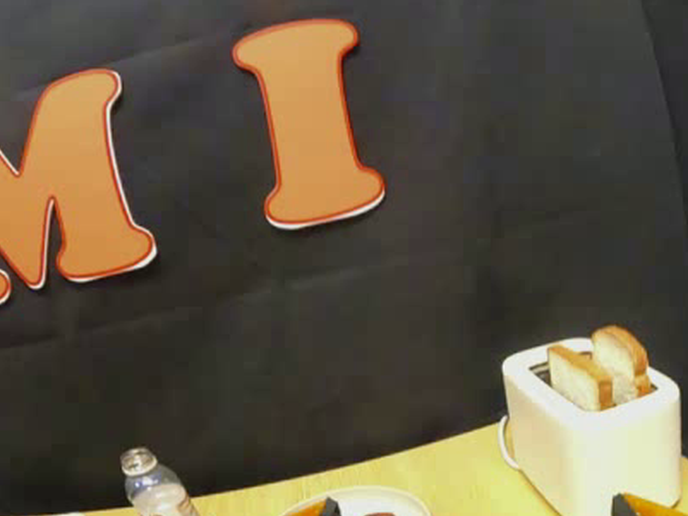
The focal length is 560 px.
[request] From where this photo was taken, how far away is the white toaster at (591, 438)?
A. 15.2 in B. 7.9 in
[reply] A
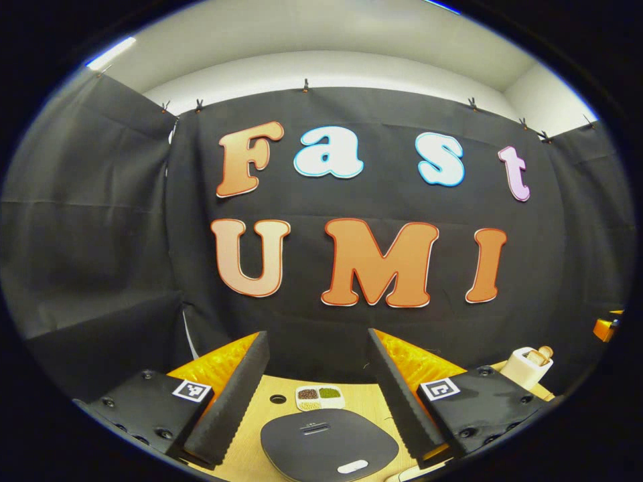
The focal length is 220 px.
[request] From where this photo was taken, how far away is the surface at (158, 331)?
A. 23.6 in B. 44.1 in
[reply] A
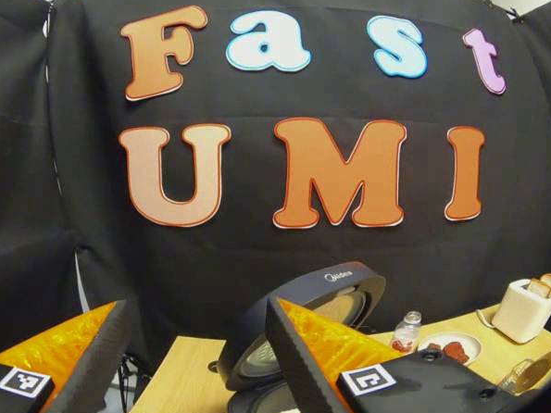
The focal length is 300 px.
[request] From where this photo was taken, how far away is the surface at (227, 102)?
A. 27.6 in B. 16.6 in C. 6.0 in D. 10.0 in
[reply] A
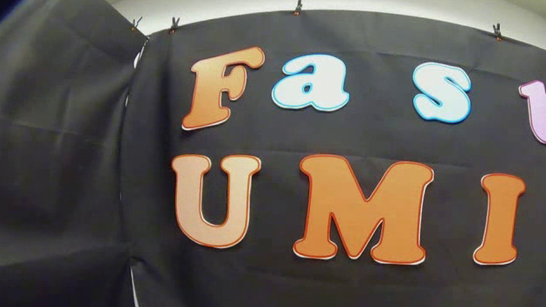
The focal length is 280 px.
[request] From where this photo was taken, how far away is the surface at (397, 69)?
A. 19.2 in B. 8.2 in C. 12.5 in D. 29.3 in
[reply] D
